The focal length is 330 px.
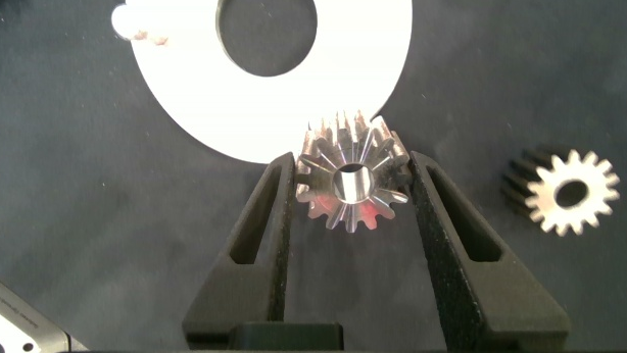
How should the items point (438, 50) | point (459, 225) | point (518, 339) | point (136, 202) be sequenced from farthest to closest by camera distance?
point (136, 202)
point (438, 50)
point (459, 225)
point (518, 339)

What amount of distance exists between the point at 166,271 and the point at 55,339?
0.186m

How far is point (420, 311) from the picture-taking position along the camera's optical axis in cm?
20.5

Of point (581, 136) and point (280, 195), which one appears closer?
point (280, 195)

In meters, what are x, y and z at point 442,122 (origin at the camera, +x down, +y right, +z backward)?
(-0.028, 0.068, -0.173)

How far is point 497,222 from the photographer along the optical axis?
0.609 ft

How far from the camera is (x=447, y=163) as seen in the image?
0.585 ft

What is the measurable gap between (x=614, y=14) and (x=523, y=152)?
2.86 inches

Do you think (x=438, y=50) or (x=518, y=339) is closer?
(x=518, y=339)

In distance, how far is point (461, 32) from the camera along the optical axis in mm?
160

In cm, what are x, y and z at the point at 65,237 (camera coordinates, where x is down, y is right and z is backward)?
(3.8, -15.6, -21.0)

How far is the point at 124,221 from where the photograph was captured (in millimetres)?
204

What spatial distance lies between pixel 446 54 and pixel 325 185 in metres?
0.100

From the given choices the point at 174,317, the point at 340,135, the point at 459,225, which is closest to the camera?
the point at 459,225

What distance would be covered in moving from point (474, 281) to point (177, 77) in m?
0.164

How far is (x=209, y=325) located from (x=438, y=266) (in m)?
0.059

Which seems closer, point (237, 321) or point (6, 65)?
point (237, 321)

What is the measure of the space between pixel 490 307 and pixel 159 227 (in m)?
0.189

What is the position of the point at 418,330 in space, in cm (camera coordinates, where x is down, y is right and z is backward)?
(9.8, 6.7, -20.9)

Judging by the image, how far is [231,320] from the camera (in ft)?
0.210

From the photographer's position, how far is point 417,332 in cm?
20.9

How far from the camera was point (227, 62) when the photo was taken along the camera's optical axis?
0.169 m

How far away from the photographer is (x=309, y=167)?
116 millimetres
